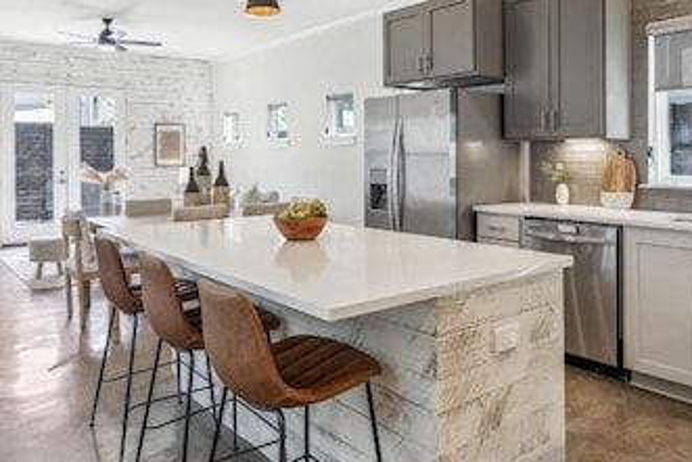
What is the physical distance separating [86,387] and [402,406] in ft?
7.49

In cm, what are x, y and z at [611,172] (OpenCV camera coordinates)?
(169, -39, 387)

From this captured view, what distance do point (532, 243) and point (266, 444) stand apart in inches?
79.7

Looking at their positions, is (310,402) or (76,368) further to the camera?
(76,368)

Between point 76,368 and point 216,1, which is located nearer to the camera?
point 76,368

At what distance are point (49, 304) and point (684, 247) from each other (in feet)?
16.1

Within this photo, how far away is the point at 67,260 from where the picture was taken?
5.28 metres

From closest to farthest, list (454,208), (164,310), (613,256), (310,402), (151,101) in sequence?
(310,402) < (164,310) < (613,256) < (454,208) < (151,101)

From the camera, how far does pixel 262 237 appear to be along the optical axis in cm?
282

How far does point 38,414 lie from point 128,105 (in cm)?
697

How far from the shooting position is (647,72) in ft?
12.2

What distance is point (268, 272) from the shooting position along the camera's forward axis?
76.9 inches

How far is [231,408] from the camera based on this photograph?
2939 mm

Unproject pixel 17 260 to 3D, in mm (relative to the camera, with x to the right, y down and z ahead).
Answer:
(-4046, 334, 7469)

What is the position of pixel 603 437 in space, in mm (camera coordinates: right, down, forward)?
(1163, 920, 2903)

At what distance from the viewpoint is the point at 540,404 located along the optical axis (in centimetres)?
214

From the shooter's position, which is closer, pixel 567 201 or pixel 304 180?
pixel 567 201

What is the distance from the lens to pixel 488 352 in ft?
6.33

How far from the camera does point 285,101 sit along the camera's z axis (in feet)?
27.0

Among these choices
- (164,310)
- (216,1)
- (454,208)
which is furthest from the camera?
(216,1)

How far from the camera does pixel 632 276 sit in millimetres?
3371

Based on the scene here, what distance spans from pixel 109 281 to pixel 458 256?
59.0 inches

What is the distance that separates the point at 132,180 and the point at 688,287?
8060mm
